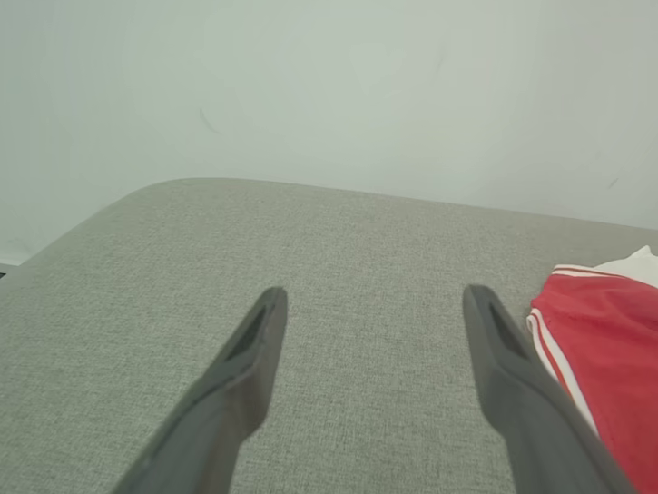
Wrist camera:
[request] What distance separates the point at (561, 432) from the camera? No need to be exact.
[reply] 6cm
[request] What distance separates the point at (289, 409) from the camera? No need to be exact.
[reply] 23cm
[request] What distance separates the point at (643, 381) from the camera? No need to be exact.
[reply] 22cm
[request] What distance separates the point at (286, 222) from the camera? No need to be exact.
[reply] 41cm
